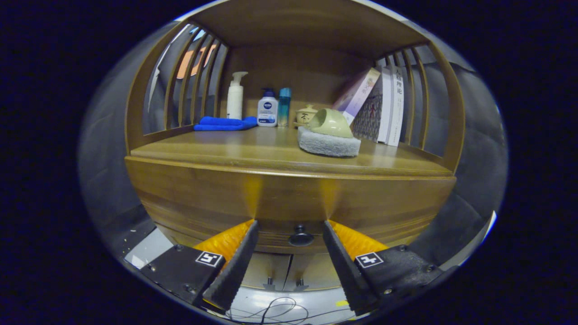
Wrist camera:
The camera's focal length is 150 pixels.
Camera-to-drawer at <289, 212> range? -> 12.8 cm
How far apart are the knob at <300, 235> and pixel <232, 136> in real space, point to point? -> 21.1 cm
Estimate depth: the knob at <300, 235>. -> 11.8 cm
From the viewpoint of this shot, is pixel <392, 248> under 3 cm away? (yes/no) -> no
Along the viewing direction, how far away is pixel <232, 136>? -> 23.7 cm
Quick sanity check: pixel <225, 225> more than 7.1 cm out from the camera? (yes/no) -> yes
